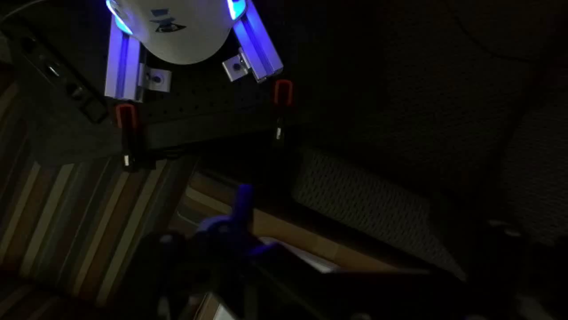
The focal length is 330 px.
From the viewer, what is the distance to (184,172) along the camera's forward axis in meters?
0.844

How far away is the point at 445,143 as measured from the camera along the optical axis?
76.2 cm

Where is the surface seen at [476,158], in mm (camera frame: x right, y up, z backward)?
(452, 7, -766)

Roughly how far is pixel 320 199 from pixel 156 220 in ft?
1.493

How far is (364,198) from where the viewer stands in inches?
26.73

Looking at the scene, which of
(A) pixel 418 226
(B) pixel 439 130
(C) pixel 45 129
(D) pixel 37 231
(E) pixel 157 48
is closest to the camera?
(E) pixel 157 48

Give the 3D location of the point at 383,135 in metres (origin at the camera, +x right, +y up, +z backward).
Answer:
(0.231, 0.060, -0.757)

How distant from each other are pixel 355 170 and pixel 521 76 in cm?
46.0

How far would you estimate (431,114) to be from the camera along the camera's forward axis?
0.755 m

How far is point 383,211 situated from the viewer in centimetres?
68.2

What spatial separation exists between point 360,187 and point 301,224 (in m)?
0.146

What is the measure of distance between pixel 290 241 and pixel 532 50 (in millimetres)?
687

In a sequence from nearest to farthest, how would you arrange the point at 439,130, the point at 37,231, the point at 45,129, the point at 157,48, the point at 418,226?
the point at 157,48
the point at 45,129
the point at 418,226
the point at 439,130
the point at 37,231

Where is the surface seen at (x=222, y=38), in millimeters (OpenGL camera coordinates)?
(-96, 190, -504)

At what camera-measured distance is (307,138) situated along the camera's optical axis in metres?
0.626

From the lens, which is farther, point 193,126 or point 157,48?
point 193,126

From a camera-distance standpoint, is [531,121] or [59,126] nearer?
[59,126]

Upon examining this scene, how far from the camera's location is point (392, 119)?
75.4cm

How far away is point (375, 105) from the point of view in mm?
561

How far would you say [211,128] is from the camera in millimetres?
550

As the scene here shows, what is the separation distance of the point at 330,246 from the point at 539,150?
502mm

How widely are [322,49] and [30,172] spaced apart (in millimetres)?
797

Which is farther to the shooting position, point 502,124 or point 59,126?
point 502,124
